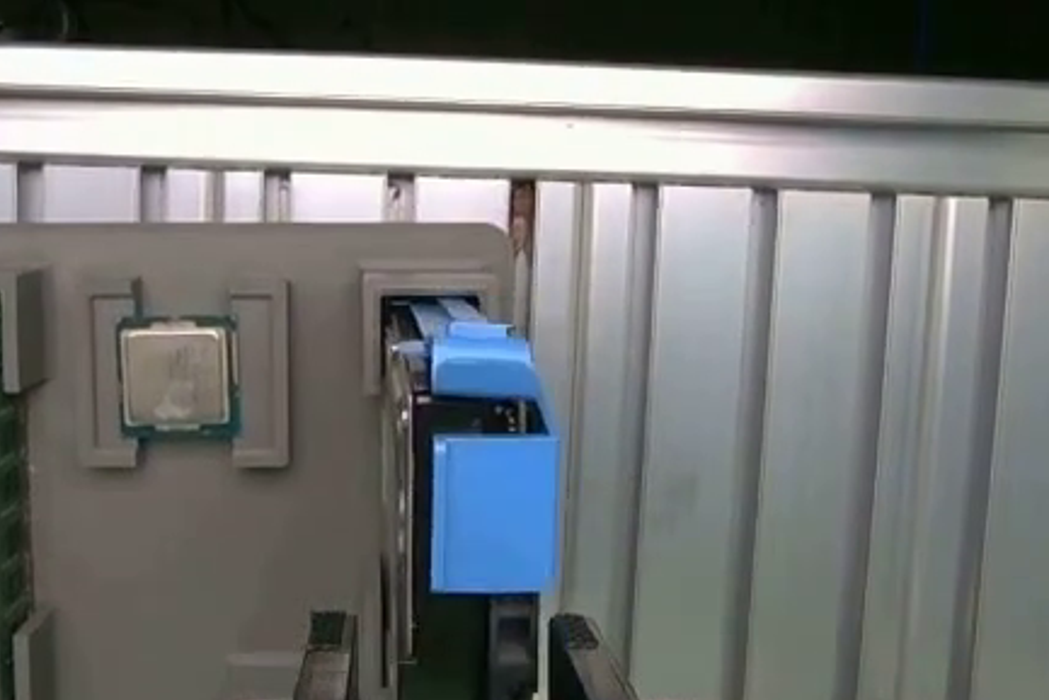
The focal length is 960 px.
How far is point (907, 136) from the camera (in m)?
0.312
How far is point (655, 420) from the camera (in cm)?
31.9
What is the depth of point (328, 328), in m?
0.302
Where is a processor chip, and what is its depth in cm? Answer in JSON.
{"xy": [175, 362], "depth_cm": 29.1}
